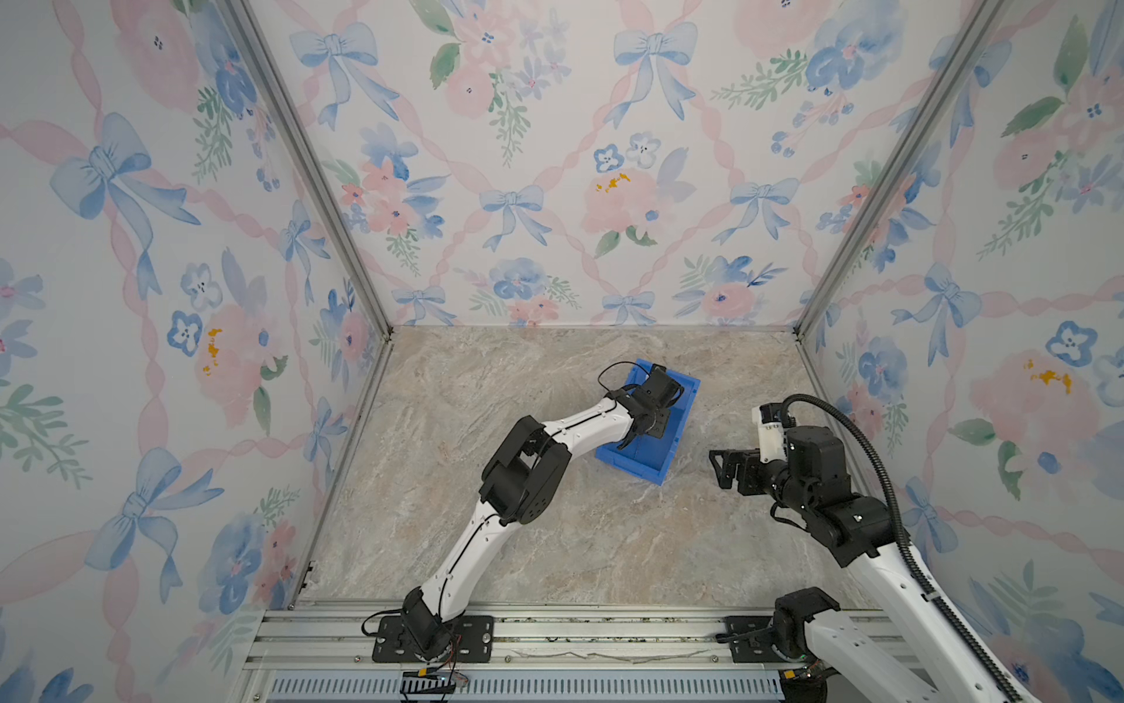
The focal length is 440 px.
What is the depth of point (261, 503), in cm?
76.6
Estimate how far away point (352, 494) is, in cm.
92.9
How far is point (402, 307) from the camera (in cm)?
120.5
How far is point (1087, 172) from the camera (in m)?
0.571
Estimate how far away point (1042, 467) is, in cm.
62.4
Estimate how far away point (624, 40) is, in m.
0.752
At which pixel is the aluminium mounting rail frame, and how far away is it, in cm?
(542, 652), 74.7 cm
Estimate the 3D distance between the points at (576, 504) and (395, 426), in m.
0.465
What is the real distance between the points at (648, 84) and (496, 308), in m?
0.639
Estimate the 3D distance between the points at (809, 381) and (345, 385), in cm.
116.6
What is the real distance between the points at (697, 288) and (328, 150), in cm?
90.0
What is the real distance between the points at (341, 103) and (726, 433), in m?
1.045
